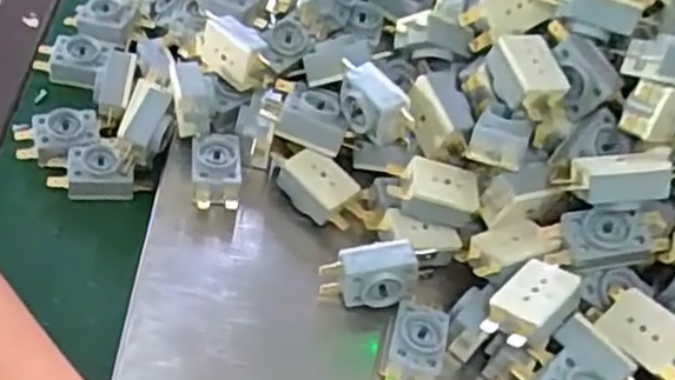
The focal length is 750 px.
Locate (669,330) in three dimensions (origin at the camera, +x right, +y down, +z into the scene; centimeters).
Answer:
(14.9, 6.4, 35.7)

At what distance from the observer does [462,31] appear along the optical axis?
0.430 m

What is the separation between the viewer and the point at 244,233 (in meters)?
0.405

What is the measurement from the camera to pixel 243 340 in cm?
36.7

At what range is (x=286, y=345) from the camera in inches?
14.66

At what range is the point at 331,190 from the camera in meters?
0.413

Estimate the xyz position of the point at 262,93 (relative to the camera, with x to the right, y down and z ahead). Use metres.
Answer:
(-0.044, -0.055, 0.435)

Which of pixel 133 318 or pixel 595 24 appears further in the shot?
pixel 595 24

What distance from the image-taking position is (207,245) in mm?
400

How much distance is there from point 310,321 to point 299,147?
0.328 ft

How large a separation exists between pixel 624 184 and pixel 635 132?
39 millimetres

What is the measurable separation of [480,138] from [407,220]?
55 mm

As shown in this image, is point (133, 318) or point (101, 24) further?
point (101, 24)

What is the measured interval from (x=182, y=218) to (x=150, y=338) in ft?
0.250

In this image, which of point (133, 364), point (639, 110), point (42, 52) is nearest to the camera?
point (133, 364)

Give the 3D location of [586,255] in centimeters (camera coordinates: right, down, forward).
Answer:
(12.0, 3.3, 38.3)

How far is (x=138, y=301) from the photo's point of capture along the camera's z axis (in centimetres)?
36.9

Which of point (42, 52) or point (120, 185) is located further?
point (42, 52)

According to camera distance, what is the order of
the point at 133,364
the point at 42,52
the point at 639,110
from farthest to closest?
the point at 42,52, the point at 639,110, the point at 133,364

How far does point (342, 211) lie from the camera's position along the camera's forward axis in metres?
0.411

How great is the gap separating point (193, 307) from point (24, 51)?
0.314 m

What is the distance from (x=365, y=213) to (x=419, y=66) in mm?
87

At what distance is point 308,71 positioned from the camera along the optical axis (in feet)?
1.435
